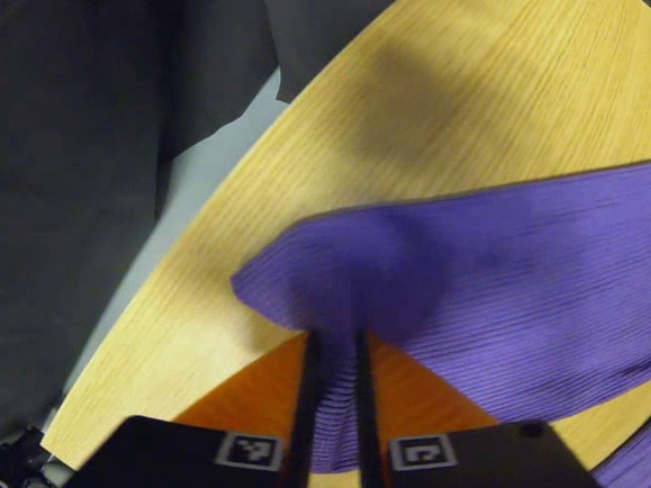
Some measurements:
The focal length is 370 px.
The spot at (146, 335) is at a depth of 0.136 m.
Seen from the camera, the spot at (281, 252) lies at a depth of 0.126 m.
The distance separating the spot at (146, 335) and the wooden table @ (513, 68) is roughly 0.214 m.
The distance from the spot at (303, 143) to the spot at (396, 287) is 0.071 m.
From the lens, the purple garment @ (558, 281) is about 0.129 m away.
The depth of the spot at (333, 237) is 0.124 m.
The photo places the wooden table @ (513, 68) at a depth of 0.131 m.
